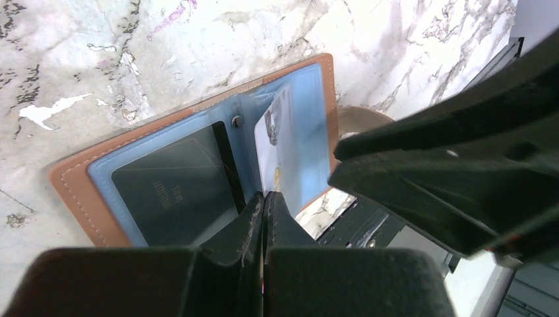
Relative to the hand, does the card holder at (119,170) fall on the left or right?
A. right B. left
B.
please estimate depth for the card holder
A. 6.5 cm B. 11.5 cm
B.
